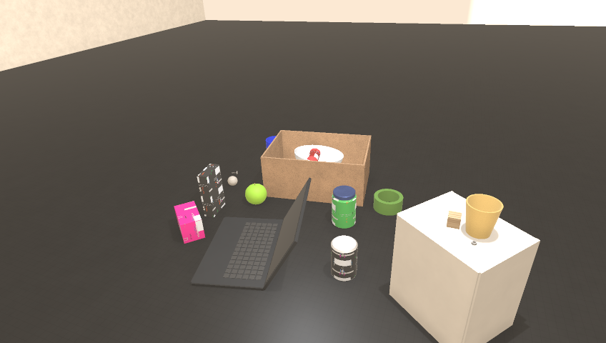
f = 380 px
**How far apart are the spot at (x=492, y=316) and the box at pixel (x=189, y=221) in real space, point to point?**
About 885 mm

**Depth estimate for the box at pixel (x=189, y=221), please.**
About 1233 mm

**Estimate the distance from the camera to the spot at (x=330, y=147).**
About 1583 mm

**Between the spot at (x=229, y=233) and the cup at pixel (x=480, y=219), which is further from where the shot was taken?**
The spot at (x=229, y=233)

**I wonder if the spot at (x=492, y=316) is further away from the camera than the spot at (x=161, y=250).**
No

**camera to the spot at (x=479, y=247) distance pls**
About 799 mm

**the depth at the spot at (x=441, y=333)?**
About 883 mm

